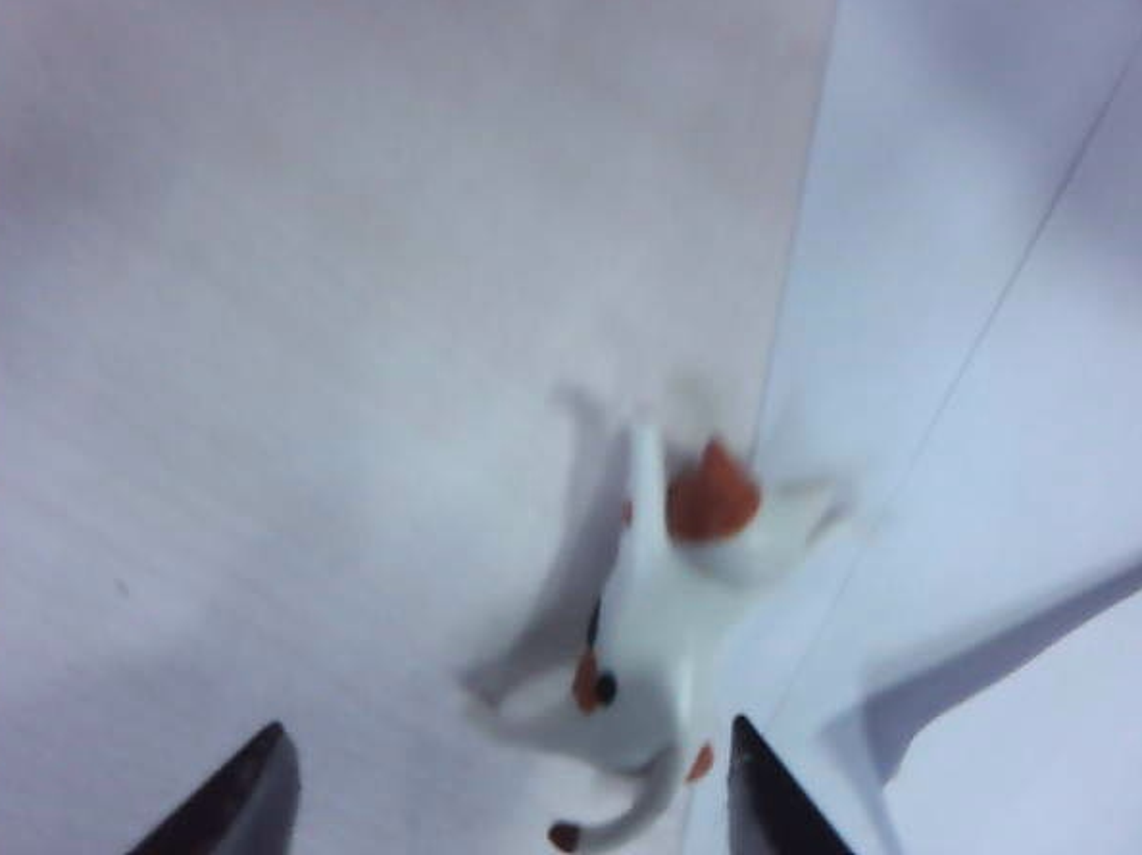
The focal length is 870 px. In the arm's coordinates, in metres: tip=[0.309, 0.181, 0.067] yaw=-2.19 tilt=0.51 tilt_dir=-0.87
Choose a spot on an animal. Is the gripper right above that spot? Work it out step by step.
Animal: at (660, 675)
Where the gripper would land: (512, 631)
Offset right in the image ≈ 0.020 m
Offset up in the image ≈ -0.002 m
Image right, in the arm's axes = (cos(yaw), sin(yaw)) = (cos(-2.19), sin(-2.19)) = (-0.580, -0.814)
Image up, in the arm's axes = (-sin(yaw), cos(yaw)) = (0.814, -0.580)
Move = offset right × image right + offset up × image up = 0.020 × (-0.580, -0.814) + (-0.002) × (0.814, -0.580) = (-0.013, -0.015) m
New position = tip + move = (0.309, 0.181) + (-0.013, -0.015) = (0.296, 0.166) m
Length of the move = √((-0.013)² + (-0.015)²) = 0.01985 m
Lined up (within 0.02 m)? 0.01985 < 0.02, so yes
